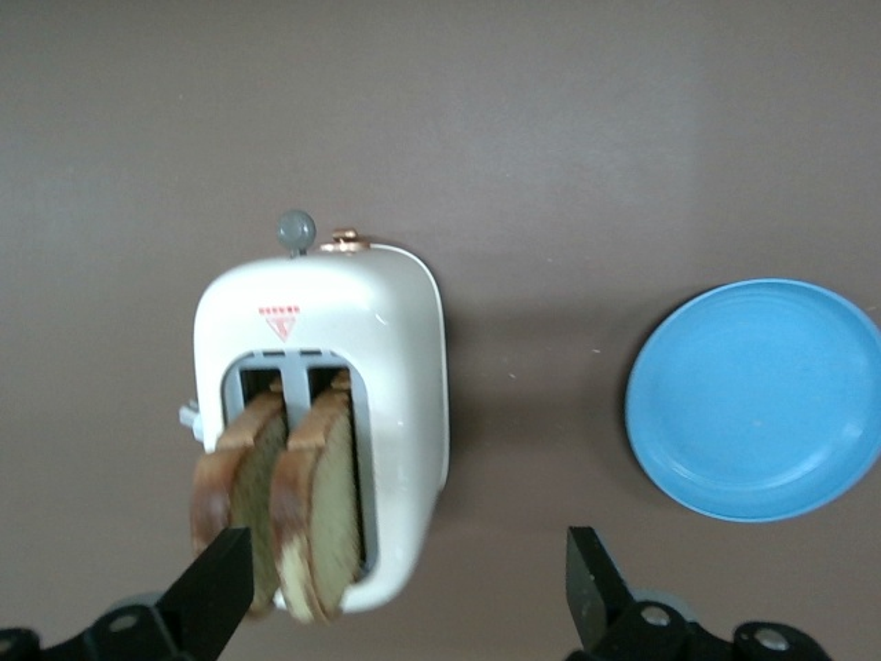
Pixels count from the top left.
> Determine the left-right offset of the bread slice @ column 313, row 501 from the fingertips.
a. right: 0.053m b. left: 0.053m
b. left: 0.053m
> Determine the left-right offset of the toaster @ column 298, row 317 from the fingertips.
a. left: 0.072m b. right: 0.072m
a. left: 0.072m
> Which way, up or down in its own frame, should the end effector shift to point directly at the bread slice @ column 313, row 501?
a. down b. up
a. down
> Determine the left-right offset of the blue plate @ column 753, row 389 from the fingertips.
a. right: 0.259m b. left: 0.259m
a. right: 0.259m
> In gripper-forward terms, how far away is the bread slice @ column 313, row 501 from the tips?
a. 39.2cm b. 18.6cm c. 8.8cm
c. 8.8cm
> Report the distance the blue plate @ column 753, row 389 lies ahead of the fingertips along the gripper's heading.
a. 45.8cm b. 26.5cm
b. 26.5cm
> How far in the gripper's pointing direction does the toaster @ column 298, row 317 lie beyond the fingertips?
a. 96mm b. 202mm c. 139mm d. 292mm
c. 139mm
